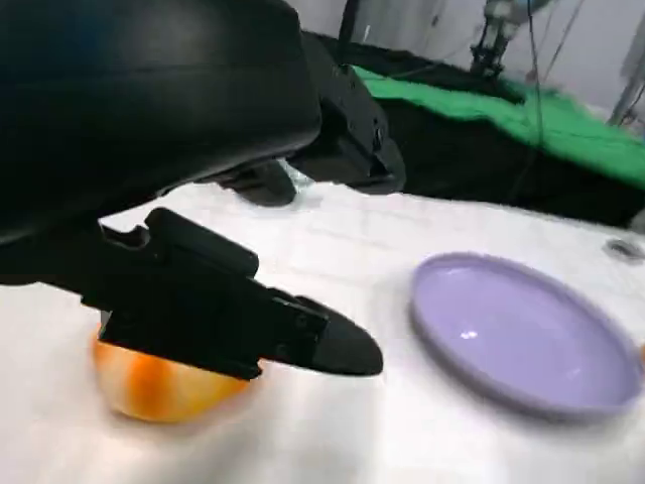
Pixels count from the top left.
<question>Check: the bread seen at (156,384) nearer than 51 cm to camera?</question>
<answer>Yes.</answer>
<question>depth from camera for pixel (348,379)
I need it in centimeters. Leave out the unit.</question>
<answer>29.3</answer>
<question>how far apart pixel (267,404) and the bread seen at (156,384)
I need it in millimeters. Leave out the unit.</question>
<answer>74</answer>
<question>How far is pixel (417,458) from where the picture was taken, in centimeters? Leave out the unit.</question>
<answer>24.9</answer>
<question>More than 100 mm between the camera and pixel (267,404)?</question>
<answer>Yes.</answer>
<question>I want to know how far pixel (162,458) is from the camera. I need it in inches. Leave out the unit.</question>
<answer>8.6</answer>
